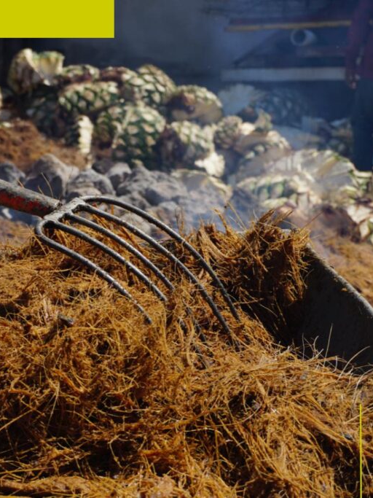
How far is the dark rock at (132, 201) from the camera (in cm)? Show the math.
Edges: (119, 194), (149, 207)
Actual size ≈ 24.4 cm
Size in the image = √((149 - 119)² + (207 - 194)²) = 33 px
Focal length ≈ 670 px
Depth = focal length · actual size / size in the image = 670 · 24.4 / 33 = 495.4 cm
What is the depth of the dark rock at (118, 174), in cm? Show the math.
Edges: (109, 181), (128, 164)
Actual size ≈ 21.6 cm
Size in the image = √((128 - 109)² + (181 - 164)²) = 25 px
Depth = focal length · actual size / size in the image = 670 · 21.6 / 25 = 578.9 cm
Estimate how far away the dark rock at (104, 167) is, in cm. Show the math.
Edges: (109, 158), (96, 171)
Actual size ≈ 17.5 cm
Size in the image = √((109 - 96)² + (171 - 158)²) = 18 px
Depth = focal length · actual size / size in the image = 670 · 17.5 / 18 = 651.4 cm
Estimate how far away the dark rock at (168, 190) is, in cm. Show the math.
Edges: (144, 193), (187, 193)
Actual size ≈ 33.7 cm
Size in the image = 187 - 144 = 43 px
Depth = focal length · actual size / size in the image = 670 · 33.7 / 43 = 525.1 cm
